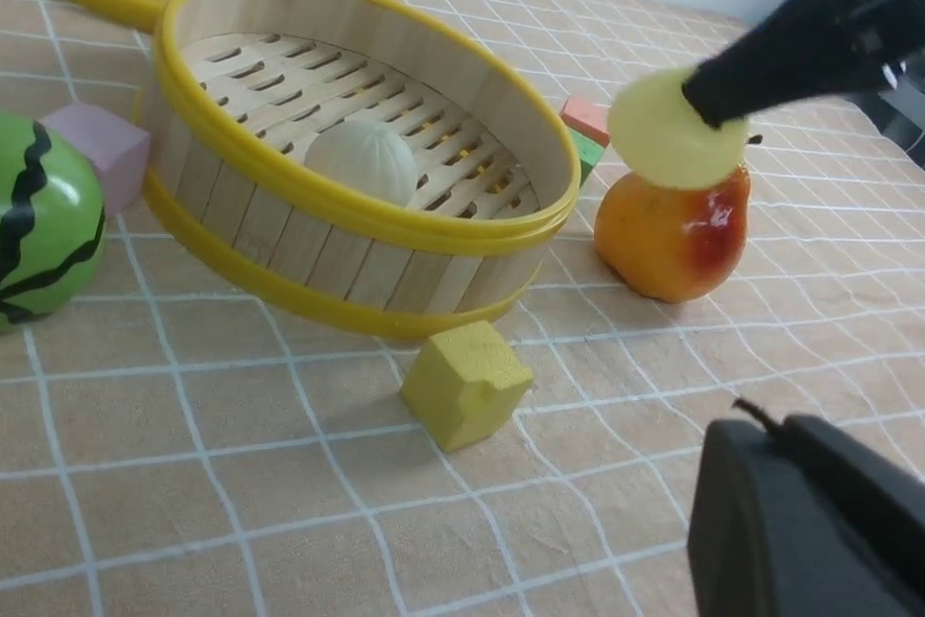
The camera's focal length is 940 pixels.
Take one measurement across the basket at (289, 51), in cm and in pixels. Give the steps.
Actual size ≈ 18.9 cm
Edges: (155, 74), (545, 244)
Size in pixels = √((545 - 155)² + (244 - 74)²) = 425 px
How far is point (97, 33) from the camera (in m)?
0.524
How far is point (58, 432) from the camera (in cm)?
31.5
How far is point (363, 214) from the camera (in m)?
0.380
